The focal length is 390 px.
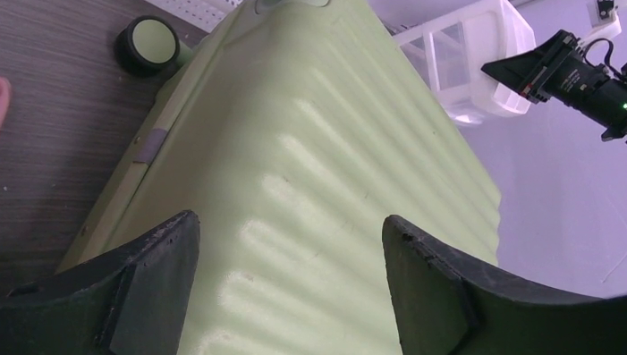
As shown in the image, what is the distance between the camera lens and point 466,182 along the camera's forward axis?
43.9 centimetres

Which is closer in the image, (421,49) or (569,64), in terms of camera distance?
(569,64)

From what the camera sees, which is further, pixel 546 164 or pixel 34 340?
pixel 546 164

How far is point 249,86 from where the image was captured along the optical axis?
0.802 ft

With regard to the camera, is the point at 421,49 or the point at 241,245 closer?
the point at 241,245

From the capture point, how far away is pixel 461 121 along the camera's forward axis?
2.384ft

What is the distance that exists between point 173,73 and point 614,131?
55.3 centimetres

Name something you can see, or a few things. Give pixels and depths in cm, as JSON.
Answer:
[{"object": "ribbed shell", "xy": [337, 160], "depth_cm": 26.7}]

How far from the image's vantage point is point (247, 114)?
232 millimetres

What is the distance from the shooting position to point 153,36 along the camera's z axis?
389 mm

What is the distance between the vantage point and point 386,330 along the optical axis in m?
0.284

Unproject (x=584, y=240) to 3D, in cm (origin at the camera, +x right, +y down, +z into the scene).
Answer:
(51.7, 11.9, 75.7)

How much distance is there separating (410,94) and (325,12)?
0.404 feet

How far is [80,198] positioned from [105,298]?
1.117ft

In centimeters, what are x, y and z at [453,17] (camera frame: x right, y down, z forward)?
(22.1, -25.3, 61.3)

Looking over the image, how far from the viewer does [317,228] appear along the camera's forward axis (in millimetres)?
243

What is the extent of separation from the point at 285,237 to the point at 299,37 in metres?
0.138

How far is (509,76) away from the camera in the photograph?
0.568m
